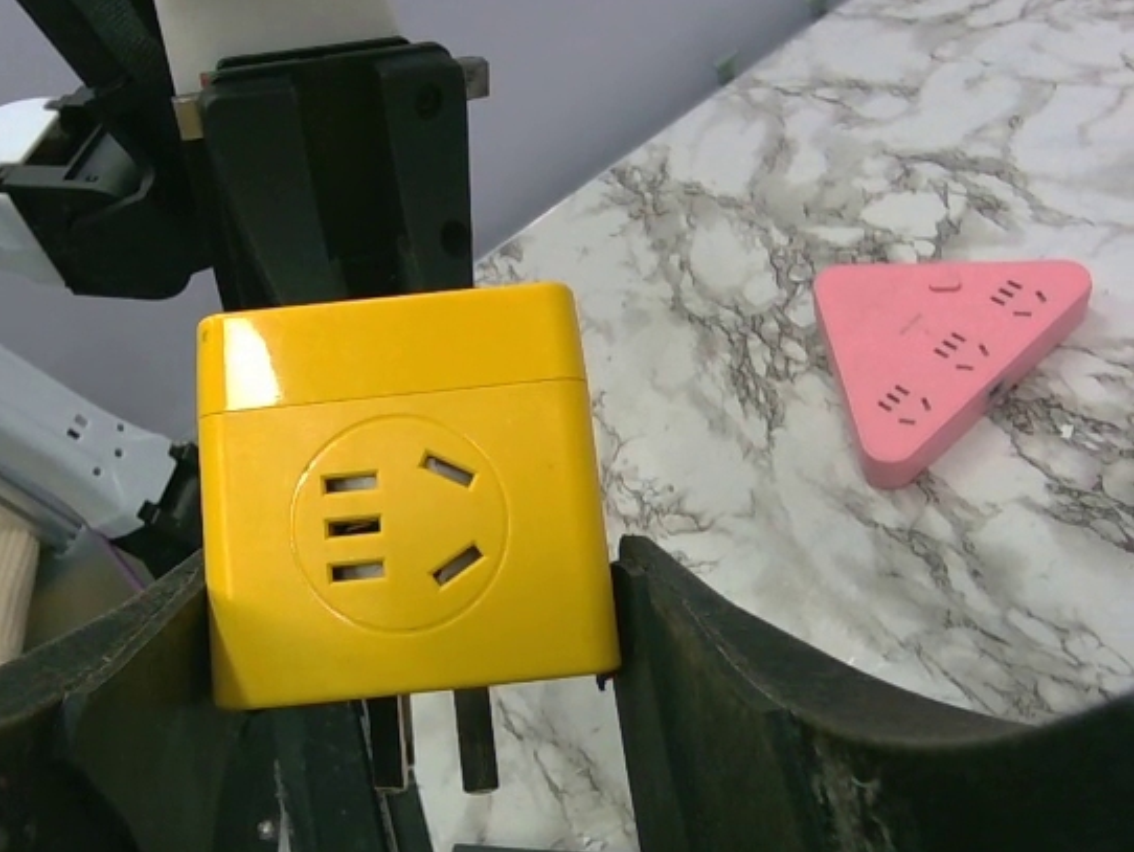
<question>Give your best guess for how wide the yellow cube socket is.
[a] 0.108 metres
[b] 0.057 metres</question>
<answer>b</answer>
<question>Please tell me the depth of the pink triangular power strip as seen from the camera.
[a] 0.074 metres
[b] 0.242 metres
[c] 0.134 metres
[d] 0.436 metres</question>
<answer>d</answer>
